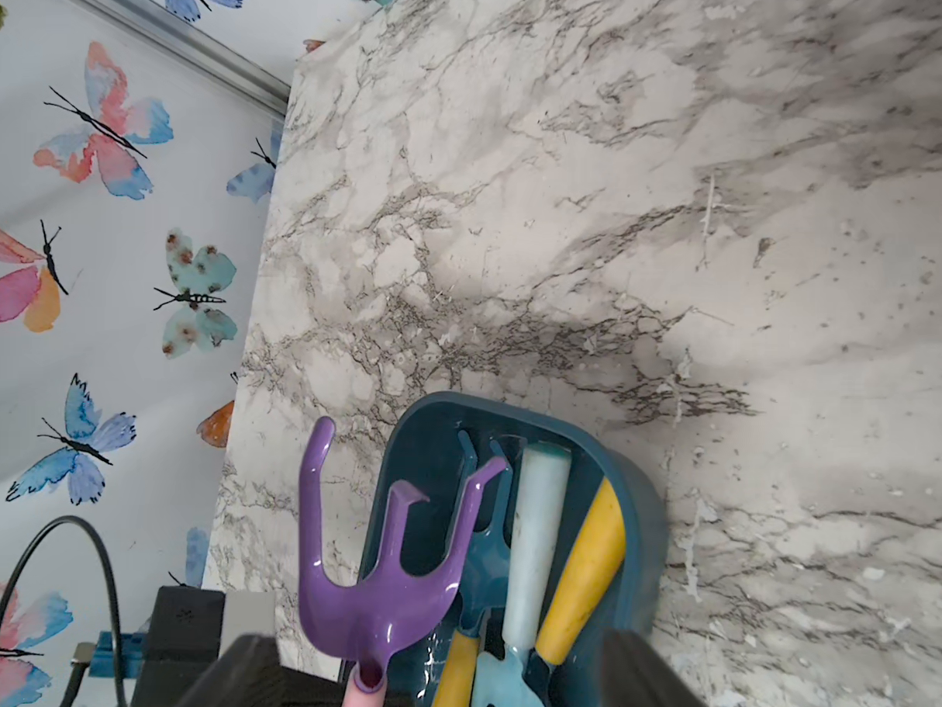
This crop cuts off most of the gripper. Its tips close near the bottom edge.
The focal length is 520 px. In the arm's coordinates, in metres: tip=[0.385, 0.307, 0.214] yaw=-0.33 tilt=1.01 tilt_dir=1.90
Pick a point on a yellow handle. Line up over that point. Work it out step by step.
Yellow handle: pixel (596, 557)
Where the gripper would land: (751, 590)
Gap right in the image ≈ -0.052 m
Gap up in the image ≈ 0.012 m
Image right, in the arm's axes = (cos(yaw), sin(yaw)) = (cos(-0.33), sin(-0.33)) = (0.946, -0.324)
Image up, in the arm's axes = (-sin(yaw), cos(yaw)) = (0.324, 0.946)
Move = gap right × image right + gap up × image up = -0.052 × (0.946, -0.324) + 0.012 × (0.324, 0.946) = (-0.045, 0.028) m
New position = tip + move = (0.385, 0.307) + (-0.045, 0.028) = (0.340, 0.335) m
Distance to move = √((-0.045)² + 0.028²) = 0.053 m
Lined up before the move (within 0.02 m)? 0.053 ≥ 0.02, so no
